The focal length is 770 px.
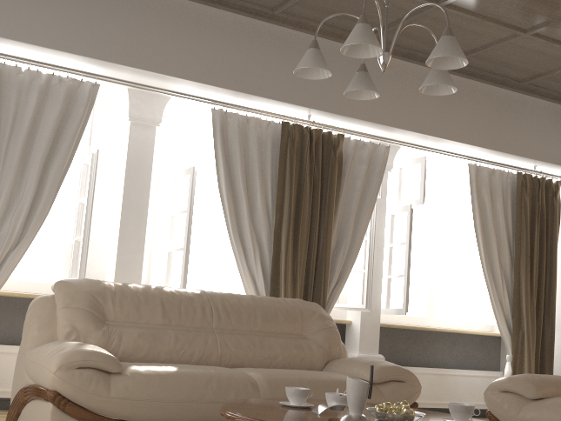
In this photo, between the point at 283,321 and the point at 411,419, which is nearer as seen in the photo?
the point at 411,419

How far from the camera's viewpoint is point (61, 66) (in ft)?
15.9

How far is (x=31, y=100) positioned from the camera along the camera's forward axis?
4.81 metres

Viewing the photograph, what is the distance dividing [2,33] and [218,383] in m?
2.49

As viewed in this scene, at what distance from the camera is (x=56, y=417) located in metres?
3.41

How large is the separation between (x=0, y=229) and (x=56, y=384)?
1.64m

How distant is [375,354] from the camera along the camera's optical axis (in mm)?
6376

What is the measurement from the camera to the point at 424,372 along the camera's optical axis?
6.95 meters

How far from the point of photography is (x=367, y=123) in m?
5.97

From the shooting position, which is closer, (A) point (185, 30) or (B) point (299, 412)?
(B) point (299, 412)

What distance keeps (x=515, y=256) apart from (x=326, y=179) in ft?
6.55

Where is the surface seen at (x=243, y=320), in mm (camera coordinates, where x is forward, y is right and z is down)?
(4573, -218, 653)

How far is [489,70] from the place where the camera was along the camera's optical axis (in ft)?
20.8

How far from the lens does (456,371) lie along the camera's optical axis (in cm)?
714

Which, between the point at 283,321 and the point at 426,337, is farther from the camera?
the point at 426,337

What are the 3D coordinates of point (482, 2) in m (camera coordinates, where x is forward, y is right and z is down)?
(5.09, 1.31, -1.36)

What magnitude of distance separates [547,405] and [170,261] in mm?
2854

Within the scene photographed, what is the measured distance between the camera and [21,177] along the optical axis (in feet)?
15.7

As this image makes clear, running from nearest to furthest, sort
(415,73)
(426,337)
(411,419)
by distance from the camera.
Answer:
1. (411,419)
2. (415,73)
3. (426,337)

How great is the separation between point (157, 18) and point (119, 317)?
6.80 feet

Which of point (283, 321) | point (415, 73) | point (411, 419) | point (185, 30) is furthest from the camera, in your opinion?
point (415, 73)

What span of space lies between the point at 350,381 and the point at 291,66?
3197 mm

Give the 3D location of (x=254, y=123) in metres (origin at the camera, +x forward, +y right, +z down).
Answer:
(5.59, -0.19, -0.63)
